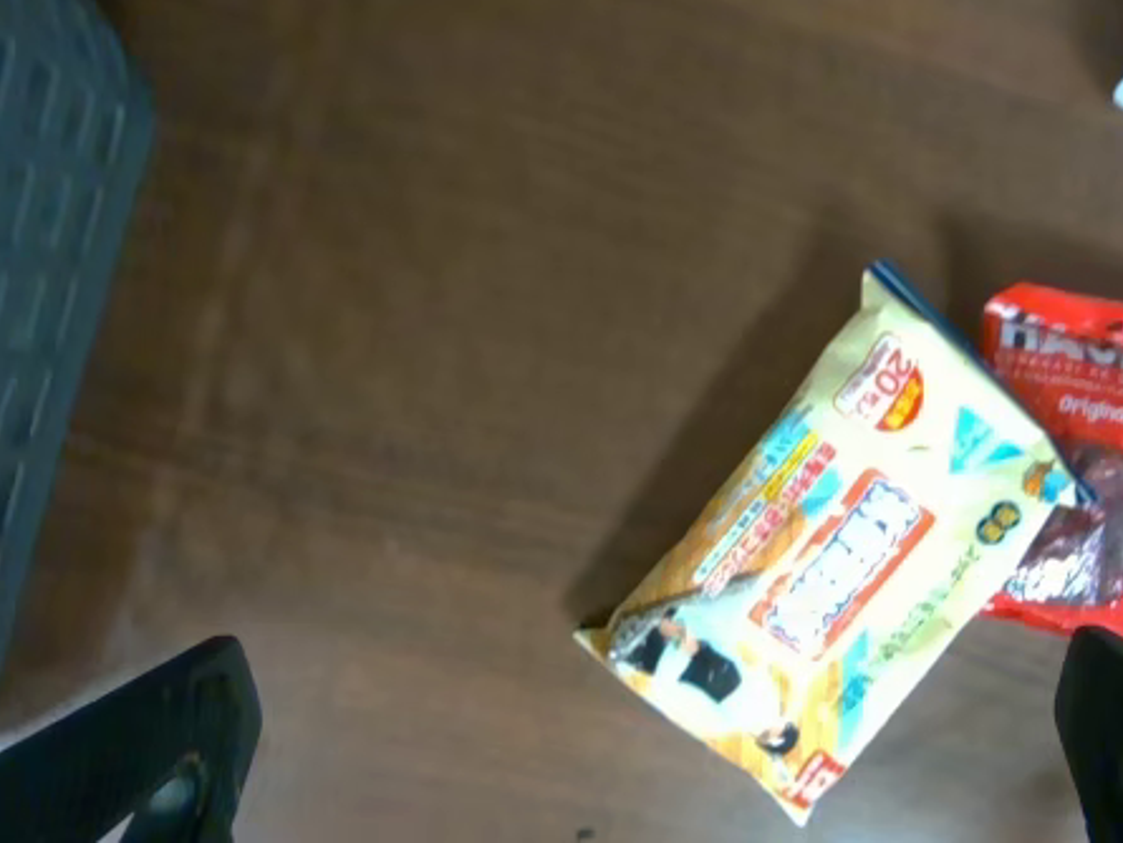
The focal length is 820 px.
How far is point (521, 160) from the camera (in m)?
0.369
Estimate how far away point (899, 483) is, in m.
0.344
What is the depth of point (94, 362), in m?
0.357
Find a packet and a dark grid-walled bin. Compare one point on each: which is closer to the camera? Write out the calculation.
Packet: pixel (776, 637), depth ≈ 34.8 cm
Dark grid-walled bin: pixel (1, 102), depth ≈ 24.2 cm
Compare the depths: 24.2 < 34.8
Closer: dark grid-walled bin
